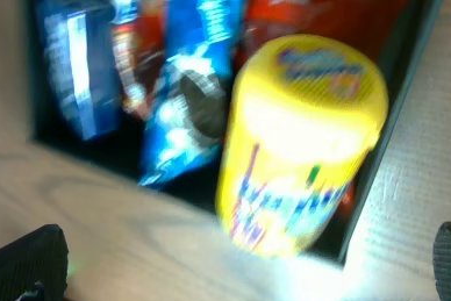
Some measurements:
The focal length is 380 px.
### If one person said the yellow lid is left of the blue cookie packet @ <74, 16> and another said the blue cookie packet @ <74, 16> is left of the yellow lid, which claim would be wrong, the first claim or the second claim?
the first claim

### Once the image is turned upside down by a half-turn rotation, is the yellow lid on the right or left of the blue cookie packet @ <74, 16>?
left

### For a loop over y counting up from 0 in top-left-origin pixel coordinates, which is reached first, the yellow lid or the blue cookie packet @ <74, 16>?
the blue cookie packet

